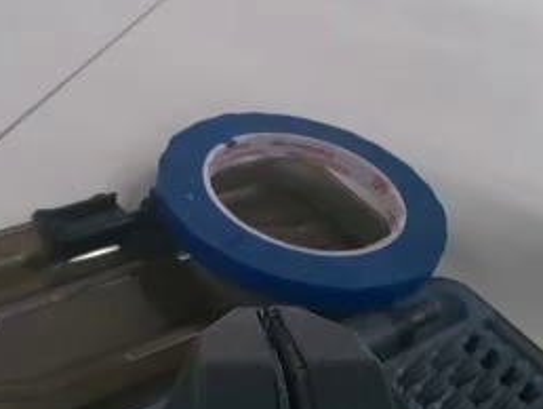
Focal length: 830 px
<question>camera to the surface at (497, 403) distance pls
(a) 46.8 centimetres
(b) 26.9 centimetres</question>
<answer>b</answer>
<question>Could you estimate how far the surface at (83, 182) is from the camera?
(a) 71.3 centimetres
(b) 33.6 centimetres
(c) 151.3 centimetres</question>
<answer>b</answer>
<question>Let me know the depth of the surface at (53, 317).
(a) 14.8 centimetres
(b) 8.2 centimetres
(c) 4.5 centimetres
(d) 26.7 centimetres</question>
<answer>d</answer>
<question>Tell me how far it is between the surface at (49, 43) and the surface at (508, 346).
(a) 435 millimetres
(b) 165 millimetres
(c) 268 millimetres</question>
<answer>c</answer>
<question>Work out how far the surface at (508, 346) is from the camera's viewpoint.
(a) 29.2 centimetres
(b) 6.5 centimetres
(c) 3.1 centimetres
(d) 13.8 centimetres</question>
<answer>a</answer>
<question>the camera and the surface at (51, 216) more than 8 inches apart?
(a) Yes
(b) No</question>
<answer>a</answer>
